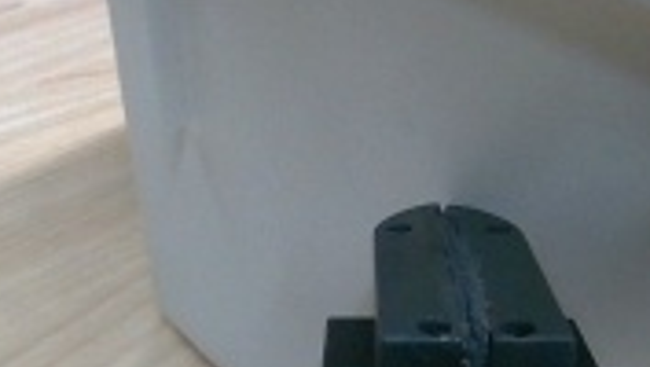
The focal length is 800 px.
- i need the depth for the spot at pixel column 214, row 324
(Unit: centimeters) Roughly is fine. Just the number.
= 18
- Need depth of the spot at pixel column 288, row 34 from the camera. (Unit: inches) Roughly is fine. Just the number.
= 5
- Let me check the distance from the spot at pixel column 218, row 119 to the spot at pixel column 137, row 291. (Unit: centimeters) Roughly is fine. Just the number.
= 7
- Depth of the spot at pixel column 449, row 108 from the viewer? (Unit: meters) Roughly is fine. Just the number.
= 0.10
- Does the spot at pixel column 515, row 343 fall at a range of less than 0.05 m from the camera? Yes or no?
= no
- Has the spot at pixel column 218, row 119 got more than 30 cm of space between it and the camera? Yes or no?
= no
